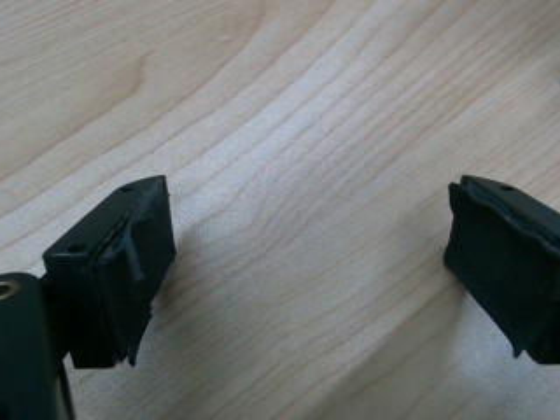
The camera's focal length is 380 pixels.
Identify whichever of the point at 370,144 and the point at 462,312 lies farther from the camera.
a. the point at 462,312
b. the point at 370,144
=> b
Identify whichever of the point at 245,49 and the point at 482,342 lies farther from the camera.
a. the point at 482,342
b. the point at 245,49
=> b
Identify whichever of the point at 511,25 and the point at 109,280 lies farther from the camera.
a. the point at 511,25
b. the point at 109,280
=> a
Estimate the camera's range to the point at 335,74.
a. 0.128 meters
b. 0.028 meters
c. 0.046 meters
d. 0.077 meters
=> a
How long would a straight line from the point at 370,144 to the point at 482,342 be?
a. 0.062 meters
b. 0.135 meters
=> a
